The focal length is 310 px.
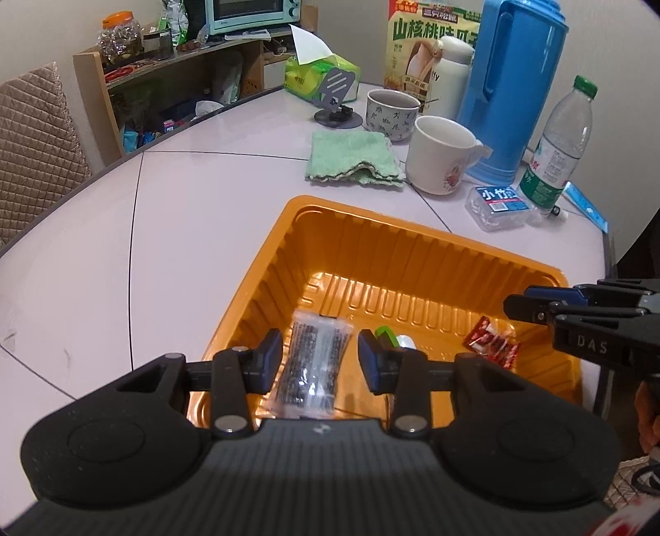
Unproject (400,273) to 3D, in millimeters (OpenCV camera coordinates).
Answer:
(71, 12, 275)

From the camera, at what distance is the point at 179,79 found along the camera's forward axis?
1.07 meters

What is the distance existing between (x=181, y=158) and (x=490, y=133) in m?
0.46

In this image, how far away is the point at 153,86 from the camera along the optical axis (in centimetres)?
99.2

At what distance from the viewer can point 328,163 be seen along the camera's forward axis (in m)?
0.38

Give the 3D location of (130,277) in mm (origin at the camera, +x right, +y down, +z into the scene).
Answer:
(-201, 18, 279)

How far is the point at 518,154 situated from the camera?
1.248ft

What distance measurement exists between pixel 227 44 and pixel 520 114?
3.010 feet

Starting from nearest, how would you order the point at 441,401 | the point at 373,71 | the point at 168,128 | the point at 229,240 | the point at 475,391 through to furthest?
the point at 475,391 → the point at 441,401 → the point at 229,240 → the point at 168,128 → the point at 373,71

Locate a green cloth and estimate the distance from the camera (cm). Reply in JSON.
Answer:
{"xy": [353, 159], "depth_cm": 38.4}

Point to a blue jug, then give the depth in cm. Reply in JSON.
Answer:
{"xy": [512, 91], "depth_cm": 31.2}

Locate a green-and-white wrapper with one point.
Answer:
[390,337]

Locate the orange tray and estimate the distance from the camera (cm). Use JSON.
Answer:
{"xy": [413, 248], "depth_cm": 25.7}

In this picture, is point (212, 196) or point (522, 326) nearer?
point (522, 326)

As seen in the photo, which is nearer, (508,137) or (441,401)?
(441,401)

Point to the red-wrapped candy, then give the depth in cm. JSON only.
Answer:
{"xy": [491, 342], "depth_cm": 23.9}

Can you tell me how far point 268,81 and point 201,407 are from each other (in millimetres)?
1194

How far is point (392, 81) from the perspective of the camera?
0.52m

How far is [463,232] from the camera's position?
352mm

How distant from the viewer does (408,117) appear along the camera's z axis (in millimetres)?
424

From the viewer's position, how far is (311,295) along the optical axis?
27.9cm

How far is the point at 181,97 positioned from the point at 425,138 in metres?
1.23

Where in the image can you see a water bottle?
[557,157]
